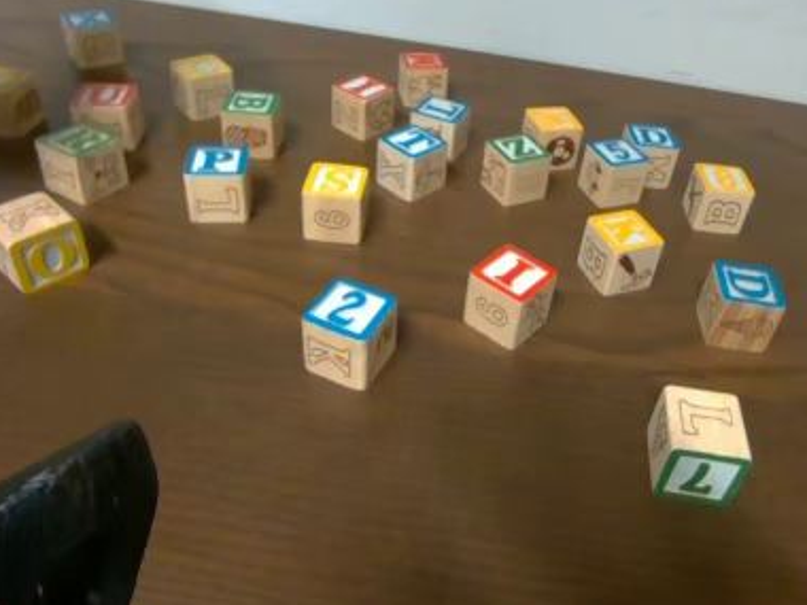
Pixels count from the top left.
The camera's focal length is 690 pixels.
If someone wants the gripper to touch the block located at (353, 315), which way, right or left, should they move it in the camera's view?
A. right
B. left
B
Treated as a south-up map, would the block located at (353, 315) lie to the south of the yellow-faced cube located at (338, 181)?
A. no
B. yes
A
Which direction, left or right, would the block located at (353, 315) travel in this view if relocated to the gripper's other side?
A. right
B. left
A
